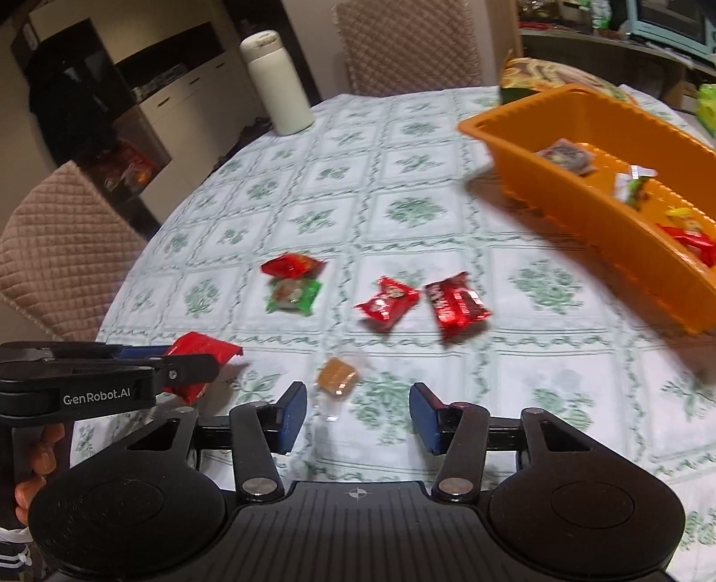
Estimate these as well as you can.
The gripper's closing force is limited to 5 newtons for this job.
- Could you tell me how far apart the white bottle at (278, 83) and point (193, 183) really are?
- Estimated: 204.1cm.
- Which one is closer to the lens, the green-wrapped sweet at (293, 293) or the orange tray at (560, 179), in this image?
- That's the orange tray.
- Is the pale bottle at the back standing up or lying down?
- The pale bottle is standing upright.
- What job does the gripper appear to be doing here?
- Picking up small wrapped items
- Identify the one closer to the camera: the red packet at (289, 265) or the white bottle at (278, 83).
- It's the red packet.
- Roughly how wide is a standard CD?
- About 12 centimetres
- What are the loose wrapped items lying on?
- A table with a patterned cloth
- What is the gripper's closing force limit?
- 5 newtons
